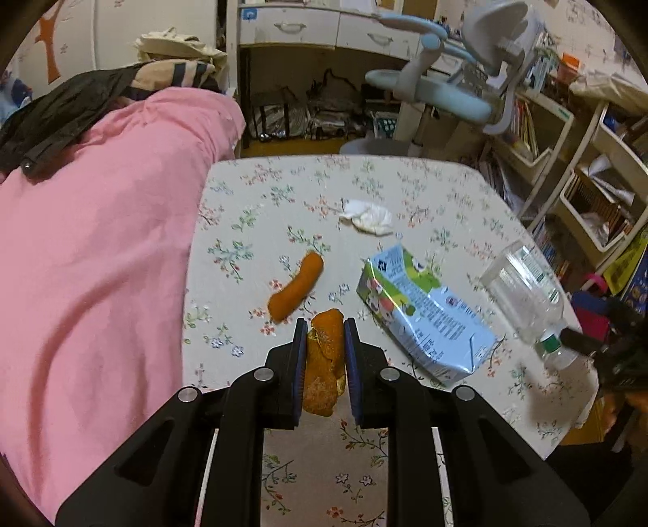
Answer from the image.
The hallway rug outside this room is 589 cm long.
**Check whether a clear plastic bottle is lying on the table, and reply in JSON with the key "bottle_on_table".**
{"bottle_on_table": true}

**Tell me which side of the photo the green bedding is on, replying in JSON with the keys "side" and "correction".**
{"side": "left", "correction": "The bedding is pink, not green."}

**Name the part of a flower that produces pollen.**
The anther

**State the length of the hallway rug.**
The hallway rug is 589 cm long.

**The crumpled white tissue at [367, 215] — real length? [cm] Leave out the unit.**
6.2

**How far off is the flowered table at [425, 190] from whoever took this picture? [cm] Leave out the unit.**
35.7

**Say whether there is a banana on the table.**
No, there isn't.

